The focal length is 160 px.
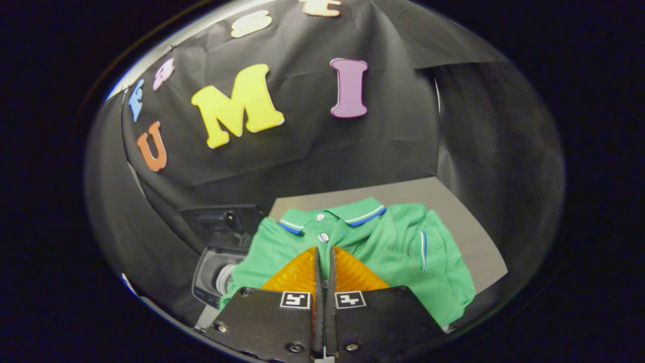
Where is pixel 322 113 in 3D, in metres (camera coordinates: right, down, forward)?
(-0.017, -0.308, 0.569)

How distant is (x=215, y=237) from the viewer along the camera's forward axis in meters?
0.437

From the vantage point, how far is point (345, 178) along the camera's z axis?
0.733m

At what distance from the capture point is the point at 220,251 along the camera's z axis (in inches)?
17.57

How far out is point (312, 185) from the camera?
0.748m

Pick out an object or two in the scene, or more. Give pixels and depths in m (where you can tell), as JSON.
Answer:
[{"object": "open washing machine", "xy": [217, 275], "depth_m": 0.392}, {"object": "green polo shirt", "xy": [388, 247]}]

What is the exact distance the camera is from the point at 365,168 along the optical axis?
2.291ft

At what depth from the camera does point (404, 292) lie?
0.060 meters

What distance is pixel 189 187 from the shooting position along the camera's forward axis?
2.154ft

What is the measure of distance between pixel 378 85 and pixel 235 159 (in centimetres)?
68.9

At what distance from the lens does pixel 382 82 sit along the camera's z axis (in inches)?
19.10

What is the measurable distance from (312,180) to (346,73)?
1.796 ft

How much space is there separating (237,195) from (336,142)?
56.1 cm

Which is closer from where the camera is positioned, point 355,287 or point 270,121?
point 355,287

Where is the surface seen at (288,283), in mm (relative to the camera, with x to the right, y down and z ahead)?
(-24, 73, 82)

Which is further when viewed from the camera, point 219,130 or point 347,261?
point 219,130

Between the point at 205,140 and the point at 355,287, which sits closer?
the point at 355,287

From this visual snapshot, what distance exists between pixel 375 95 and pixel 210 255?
941 mm
